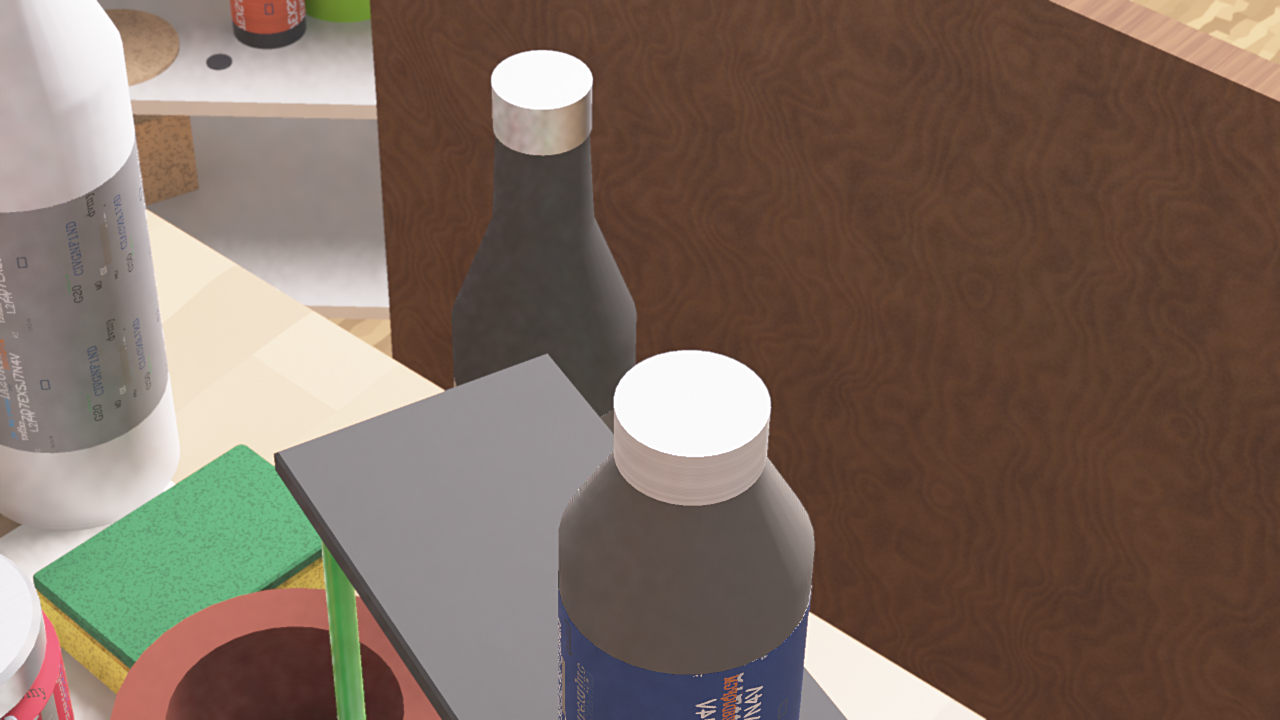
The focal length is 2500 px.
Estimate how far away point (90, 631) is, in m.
0.853
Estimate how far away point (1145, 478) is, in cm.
102.4
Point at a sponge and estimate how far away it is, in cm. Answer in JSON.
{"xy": [178, 562], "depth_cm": 87.5}
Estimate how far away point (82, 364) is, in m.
0.876
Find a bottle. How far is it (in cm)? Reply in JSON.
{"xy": [684, 557], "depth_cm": 48.2}
